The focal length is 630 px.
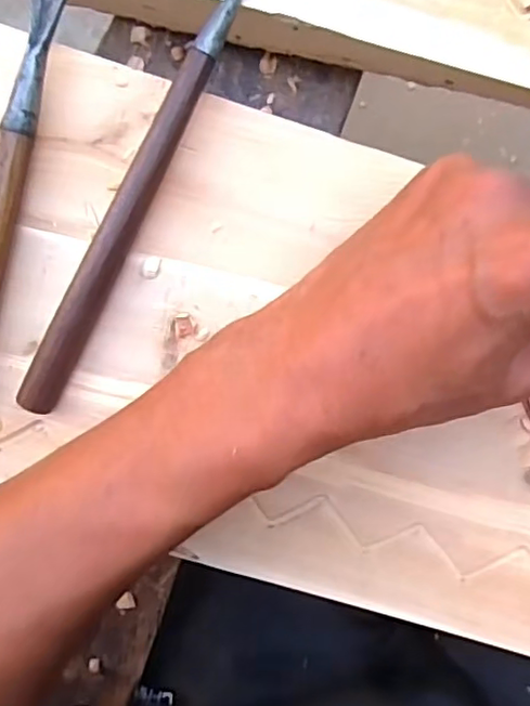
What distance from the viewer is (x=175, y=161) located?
0.924 feet

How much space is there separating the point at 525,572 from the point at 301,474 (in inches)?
4.15

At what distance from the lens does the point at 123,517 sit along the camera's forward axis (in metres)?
0.222

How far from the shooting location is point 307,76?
33.2 centimetres

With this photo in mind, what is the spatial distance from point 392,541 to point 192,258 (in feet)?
0.510

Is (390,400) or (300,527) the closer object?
(390,400)

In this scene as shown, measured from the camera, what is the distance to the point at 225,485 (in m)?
0.212

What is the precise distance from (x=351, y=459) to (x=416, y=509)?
3.6 centimetres

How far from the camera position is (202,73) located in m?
0.263

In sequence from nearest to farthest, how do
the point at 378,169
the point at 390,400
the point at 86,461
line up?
the point at 390,400 < the point at 86,461 < the point at 378,169

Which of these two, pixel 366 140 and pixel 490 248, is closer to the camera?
pixel 490 248

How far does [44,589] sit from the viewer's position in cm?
22.7

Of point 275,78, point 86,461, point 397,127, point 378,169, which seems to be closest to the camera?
point 86,461

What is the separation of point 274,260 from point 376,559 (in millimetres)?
141

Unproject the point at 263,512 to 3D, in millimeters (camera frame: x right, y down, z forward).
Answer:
(0, 72, 288)

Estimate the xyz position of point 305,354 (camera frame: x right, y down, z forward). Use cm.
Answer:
(1.3, 0.0, 21.0)

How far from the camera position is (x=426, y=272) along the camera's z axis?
0.620 ft

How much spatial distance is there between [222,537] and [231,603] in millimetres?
100

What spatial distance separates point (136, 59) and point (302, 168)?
13.4 cm

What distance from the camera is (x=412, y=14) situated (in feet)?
0.845

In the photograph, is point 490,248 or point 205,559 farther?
point 205,559

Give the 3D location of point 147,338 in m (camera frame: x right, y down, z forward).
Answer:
(-0.053, -0.007, 0.289)

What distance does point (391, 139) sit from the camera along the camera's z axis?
2.834 ft
